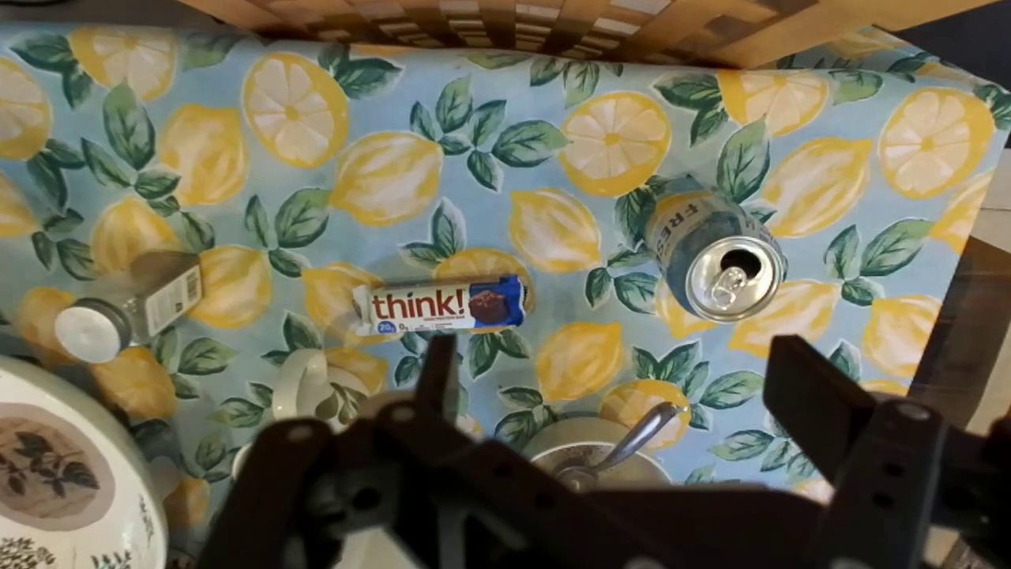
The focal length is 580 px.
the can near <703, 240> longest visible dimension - 9.4 cm.
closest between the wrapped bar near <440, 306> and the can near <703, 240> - The can.
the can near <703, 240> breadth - 6.2 cm.
